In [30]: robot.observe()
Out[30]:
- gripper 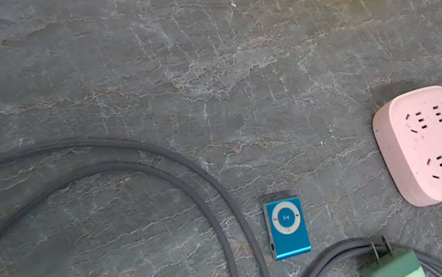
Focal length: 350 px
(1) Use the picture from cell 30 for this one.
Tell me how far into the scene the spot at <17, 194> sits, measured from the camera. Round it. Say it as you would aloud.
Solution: twenty-four centimetres
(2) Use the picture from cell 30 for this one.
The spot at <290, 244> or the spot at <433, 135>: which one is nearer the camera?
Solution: the spot at <290, 244>
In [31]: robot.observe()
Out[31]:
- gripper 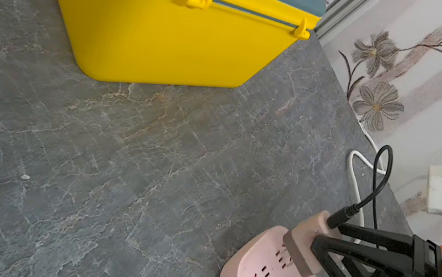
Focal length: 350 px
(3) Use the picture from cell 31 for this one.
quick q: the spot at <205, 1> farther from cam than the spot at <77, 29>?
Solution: no
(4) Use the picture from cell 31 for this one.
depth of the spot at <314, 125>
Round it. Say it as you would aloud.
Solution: fifty-seven centimetres
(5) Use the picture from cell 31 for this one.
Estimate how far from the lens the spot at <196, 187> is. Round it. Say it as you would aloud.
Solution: thirty-five centimetres
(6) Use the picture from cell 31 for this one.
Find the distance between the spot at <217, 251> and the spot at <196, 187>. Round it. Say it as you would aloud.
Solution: six centimetres
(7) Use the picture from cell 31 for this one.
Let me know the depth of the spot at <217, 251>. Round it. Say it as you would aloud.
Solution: thirty-three centimetres
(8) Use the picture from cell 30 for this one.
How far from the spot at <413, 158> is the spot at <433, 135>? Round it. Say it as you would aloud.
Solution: four centimetres
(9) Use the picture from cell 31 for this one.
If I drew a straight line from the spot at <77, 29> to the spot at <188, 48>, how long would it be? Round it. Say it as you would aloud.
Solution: nine centimetres
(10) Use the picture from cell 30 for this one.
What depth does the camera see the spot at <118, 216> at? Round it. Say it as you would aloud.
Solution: twenty-five centimetres
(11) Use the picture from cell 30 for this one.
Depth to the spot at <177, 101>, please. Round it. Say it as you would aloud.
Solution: twenty-eight centimetres
